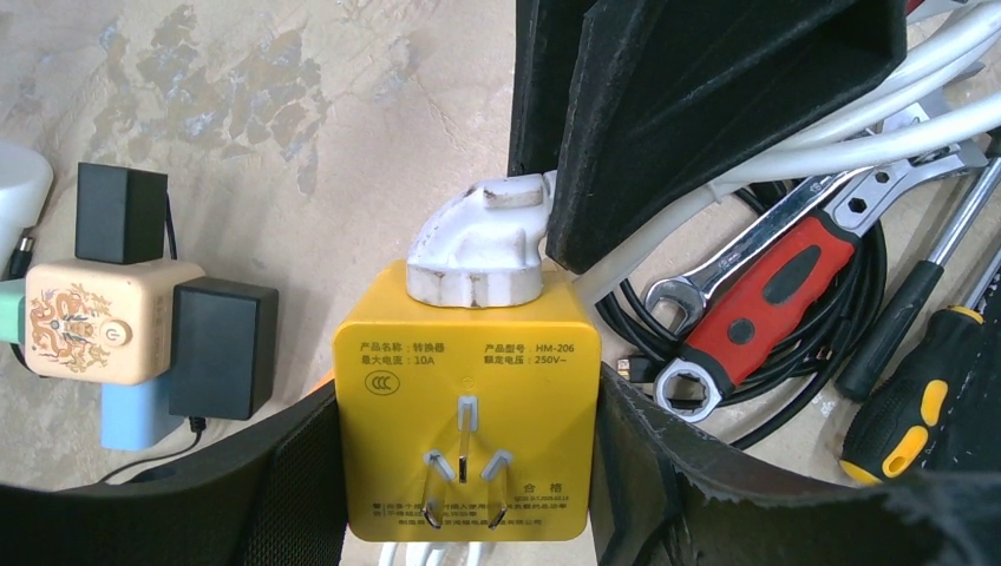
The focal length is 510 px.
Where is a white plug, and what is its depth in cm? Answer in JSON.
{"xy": [478, 248], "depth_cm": 11.7}
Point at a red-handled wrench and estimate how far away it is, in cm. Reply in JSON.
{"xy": [767, 289], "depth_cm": 25.8}
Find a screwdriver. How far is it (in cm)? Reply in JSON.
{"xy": [909, 389], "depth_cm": 24.6}
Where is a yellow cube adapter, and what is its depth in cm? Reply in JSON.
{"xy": [466, 354], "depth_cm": 11.0}
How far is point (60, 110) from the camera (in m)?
0.348
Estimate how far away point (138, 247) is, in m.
0.265
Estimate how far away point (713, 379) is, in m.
0.254
